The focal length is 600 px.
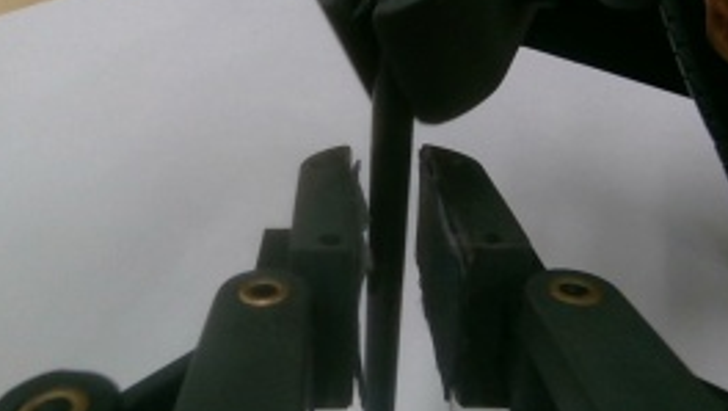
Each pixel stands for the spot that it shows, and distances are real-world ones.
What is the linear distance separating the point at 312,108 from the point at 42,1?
0.280 metres

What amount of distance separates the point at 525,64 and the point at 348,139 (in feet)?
0.659

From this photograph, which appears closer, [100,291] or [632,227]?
[100,291]

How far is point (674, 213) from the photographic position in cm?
35.5

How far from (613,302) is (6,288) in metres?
0.234

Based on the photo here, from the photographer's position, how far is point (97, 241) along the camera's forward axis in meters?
0.260

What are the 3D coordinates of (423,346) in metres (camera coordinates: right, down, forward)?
(0.024, 0.057, 0.250)

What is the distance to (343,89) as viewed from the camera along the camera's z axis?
1.329ft

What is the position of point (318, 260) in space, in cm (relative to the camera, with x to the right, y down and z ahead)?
(-0.6, 0.7, 7.8)

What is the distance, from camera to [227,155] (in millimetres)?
324

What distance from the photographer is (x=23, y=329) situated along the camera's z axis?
21.9cm

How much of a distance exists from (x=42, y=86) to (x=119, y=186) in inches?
4.36

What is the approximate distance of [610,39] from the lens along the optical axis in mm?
946

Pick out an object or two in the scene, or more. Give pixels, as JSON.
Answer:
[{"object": "thin black stick", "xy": [384, 172]}]

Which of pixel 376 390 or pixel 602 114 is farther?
pixel 602 114

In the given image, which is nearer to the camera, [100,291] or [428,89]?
[428,89]

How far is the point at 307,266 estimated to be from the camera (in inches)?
3.09

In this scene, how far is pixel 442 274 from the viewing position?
0.289 feet
